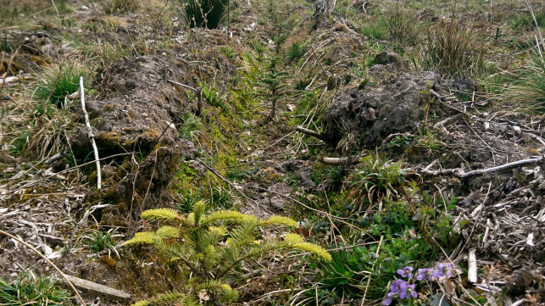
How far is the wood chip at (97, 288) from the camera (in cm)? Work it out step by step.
Edges: (66, 278), (130, 296)
Real size: about 32.0 cm
Size in pixels = sqrt((130 - 66)^2 + (296 - 278)^2) = 66 px
Focal length: about 430 px
Distance = focal length * real size / size in pixels = 430 * 32.0 / 66 = 208.5 cm
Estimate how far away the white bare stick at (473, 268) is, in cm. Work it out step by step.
Edges: (472, 249), (472, 283)
Real size: about 16.7 cm
Size in pixels = 283 - 249 = 34 px
Distance = focal length * real size / size in pixels = 430 * 16.7 / 34 = 211.2 cm
